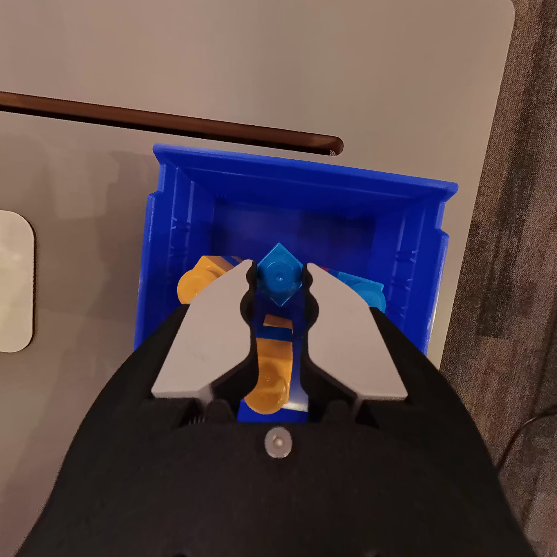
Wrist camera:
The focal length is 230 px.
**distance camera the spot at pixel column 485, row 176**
about 99.6 cm

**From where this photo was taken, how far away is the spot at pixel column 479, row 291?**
about 104.8 cm

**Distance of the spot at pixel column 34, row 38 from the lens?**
about 25.2 cm

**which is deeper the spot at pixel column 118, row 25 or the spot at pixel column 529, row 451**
the spot at pixel column 529, row 451

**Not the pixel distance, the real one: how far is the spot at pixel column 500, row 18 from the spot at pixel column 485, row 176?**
about 101.5 cm

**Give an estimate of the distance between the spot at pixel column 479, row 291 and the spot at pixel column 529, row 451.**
about 83.2 cm

